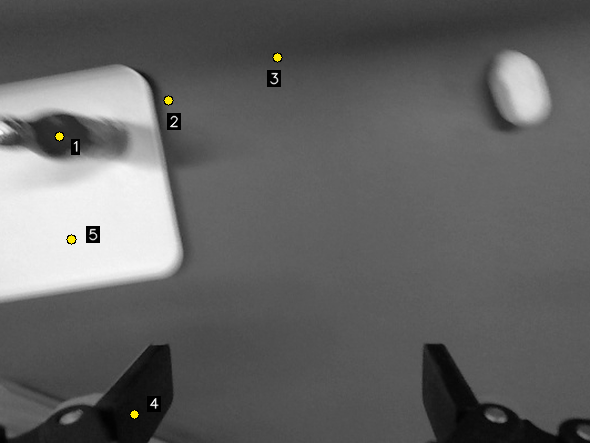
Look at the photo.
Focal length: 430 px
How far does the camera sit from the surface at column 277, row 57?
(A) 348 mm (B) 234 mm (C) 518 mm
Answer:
(C) 518 mm
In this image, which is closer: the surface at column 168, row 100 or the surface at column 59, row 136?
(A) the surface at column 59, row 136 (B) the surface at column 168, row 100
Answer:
(A) the surface at column 59, row 136
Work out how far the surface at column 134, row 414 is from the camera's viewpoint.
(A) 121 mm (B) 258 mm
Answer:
(A) 121 mm
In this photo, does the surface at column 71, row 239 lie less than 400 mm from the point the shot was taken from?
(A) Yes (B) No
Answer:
(B) No
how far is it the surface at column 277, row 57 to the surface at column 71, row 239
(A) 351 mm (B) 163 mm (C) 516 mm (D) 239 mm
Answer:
(A) 351 mm
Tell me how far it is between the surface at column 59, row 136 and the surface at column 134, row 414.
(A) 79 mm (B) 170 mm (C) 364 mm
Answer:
(C) 364 mm
